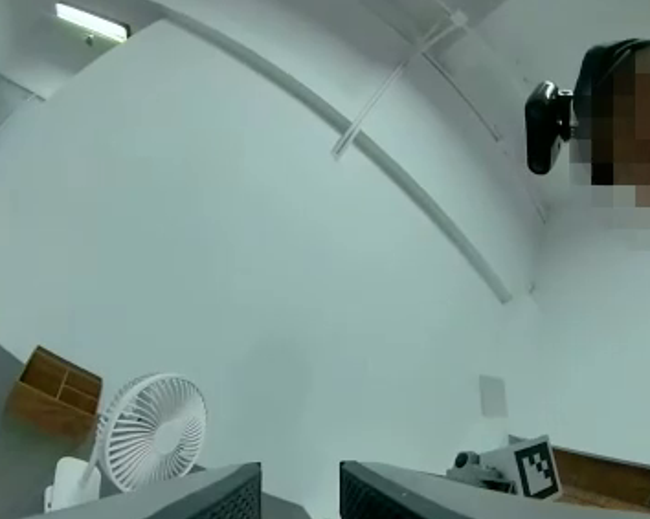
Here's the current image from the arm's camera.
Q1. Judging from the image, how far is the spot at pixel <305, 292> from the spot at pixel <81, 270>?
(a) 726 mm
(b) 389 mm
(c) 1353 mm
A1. (a) 726 mm

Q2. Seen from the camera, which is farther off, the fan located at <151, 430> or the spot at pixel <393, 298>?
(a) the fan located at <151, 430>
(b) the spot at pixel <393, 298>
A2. (b) the spot at pixel <393, 298>

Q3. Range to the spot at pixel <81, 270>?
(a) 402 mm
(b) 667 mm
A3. (b) 667 mm

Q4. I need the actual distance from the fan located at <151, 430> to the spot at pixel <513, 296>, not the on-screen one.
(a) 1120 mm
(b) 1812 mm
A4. (b) 1812 mm

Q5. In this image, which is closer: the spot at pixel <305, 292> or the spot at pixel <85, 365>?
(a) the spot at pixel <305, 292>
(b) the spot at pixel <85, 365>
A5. (b) the spot at pixel <85, 365>

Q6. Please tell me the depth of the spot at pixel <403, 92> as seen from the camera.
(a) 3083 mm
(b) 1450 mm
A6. (b) 1450 mm

